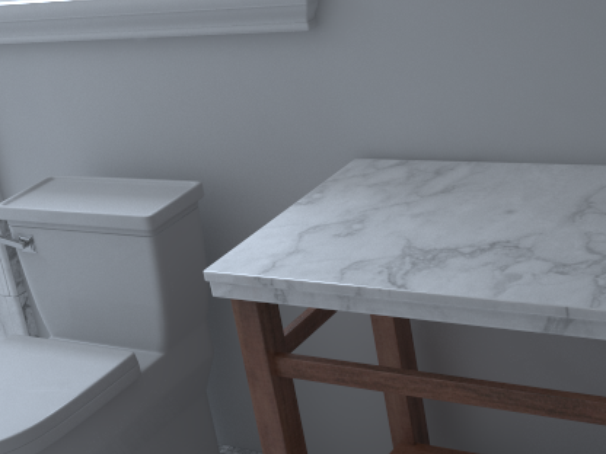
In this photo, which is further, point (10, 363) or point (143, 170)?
point (143, 170)

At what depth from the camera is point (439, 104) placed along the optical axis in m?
2.46

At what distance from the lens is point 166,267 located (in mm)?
2673

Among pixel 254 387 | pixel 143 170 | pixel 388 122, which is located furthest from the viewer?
pixel 143 170

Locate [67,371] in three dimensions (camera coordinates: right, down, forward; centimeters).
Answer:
(-48, 29, 261)

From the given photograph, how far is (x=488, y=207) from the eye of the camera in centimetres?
223

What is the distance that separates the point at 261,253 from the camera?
221 centimetres

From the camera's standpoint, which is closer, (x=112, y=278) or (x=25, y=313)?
(x=112, y=278)

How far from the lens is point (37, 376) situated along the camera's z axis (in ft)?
8.56

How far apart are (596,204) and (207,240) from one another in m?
1.02

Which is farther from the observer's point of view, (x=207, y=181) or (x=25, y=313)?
(x=25, y=313)

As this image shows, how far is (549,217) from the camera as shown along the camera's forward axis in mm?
2147

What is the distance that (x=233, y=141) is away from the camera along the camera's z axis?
2754 millimetres

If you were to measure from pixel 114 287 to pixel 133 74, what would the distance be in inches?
18.7

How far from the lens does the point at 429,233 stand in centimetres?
217

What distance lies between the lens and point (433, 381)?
2072mm

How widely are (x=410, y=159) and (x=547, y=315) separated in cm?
74

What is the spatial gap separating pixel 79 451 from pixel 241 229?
62cm

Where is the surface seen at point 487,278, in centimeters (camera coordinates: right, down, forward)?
(27, 8, 197)

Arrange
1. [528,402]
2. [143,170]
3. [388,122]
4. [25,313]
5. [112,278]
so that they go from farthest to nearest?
[25,313]
[143,170]
[112,278]
[388,122]
[528,402]

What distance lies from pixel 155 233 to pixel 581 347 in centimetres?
86

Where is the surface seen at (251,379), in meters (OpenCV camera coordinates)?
(-0.09, 0.26, 2.26)

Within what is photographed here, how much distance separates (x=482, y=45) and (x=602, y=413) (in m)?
0.75
